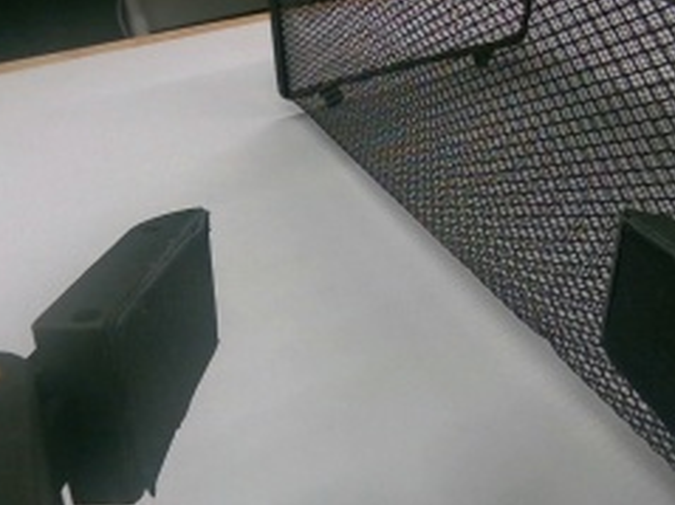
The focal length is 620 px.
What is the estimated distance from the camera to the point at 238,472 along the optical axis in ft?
0.577

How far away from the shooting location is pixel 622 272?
10.5 centimetres

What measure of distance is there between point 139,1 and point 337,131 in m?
1.547

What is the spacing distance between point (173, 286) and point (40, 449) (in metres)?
0.033

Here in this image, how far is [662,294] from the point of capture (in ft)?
0.305

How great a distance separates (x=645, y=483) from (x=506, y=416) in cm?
4.2

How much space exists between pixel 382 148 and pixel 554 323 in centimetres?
13.9

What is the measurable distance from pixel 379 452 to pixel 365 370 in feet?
0.104

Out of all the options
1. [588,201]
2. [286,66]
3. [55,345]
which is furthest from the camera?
[286,66]

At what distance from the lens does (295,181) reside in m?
0.298

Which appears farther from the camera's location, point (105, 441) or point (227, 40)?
point (227, 40)

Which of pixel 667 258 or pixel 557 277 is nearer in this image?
pixel 667 258

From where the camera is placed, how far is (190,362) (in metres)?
0.098

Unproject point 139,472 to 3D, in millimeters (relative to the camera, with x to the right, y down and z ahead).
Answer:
(-25, 28, 79)

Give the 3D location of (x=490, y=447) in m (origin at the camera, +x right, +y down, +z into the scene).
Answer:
(0.045, 0.058, 0.177)

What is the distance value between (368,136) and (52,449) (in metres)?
0.271

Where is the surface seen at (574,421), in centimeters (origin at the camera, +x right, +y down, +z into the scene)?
(7.3, 5.2, 18.2)

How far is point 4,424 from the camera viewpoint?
0.065m

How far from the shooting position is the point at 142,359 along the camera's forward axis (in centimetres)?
8.0

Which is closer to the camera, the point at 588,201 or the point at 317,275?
the point at 317,275

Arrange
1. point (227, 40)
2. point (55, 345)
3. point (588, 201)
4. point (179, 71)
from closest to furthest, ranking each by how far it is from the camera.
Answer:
point (55, 345) < point (588, 201) < point (179, 71) < point (227, 40)

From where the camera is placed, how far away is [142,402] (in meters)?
0.079

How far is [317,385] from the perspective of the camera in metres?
0.199
